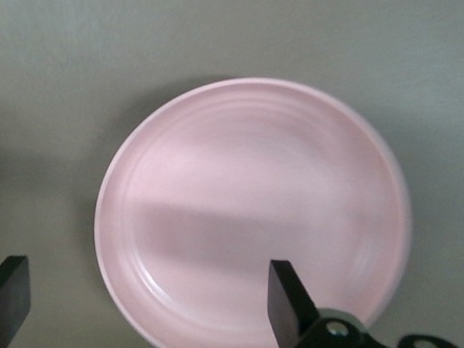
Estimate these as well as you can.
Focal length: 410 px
Q: To get my fingers lined up with the pale pink plate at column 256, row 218, which way and how far do I move sideways in mm? A rough figure will do. Use signs: + is right.
A: 66
Q: Give me the depth of the pale pink plate. [mm] A rough figure will do.
A: 282
